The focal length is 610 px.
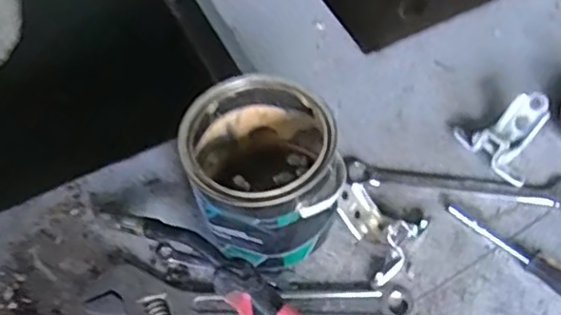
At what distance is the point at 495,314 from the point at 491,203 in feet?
0.470

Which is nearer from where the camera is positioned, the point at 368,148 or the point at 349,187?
the point at 349,187

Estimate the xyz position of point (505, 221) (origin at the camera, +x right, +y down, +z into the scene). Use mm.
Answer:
(271, 77, 723)

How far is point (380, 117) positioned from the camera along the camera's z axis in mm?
838

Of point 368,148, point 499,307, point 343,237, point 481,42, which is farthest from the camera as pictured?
point 481,42

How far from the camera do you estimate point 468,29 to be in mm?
912

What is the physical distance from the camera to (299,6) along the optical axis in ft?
3.096

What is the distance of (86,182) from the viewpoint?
0.792m

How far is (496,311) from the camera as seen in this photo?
26.00 inches

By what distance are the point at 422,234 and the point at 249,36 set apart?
1.351 feet

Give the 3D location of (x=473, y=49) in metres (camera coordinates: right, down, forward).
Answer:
(0.277, -0.155, 0.884)

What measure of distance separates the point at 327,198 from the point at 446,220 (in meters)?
0.179

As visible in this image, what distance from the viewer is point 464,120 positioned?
0.807 metres

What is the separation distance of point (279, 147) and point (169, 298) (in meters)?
0.229

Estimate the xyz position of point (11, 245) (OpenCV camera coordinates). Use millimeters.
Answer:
(-325, 107, 755)

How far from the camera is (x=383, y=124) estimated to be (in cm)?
83.0

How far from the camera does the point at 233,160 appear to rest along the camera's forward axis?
759 millimetres

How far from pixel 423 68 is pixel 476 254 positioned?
29.1 centimetres

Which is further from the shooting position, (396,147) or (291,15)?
(291,15)

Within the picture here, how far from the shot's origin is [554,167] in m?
0.761

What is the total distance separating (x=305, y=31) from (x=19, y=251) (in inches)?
19.45

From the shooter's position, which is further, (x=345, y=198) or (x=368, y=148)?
(x=368, y=148)

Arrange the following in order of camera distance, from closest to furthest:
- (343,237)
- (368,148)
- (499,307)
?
(499,307) < (343,237) < (368,148)
